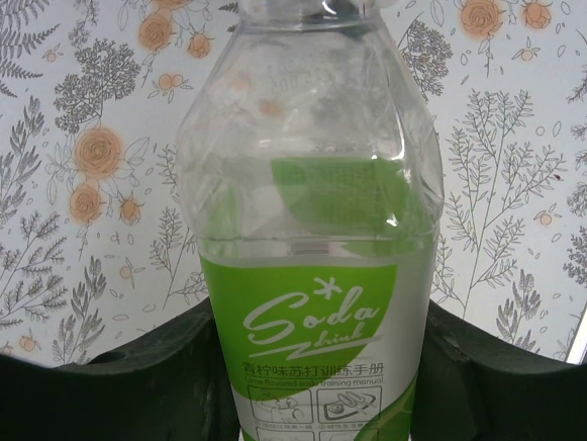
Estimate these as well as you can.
What's the fingertip-to-target distance if the target is the green label at (288,320)? (in inches) Round it.
Answer: 3
